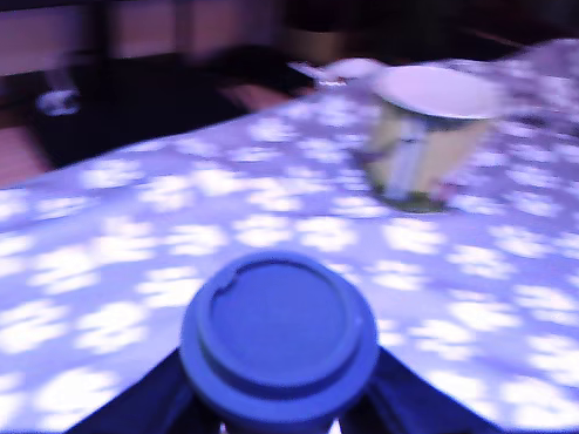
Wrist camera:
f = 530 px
Input: What gripper opening do I need for the cup seen at (280,347)? [cm]
Output: 3.2
Input: Find the depth of the cup seen at (280,347). [cm]
Output: 9.3
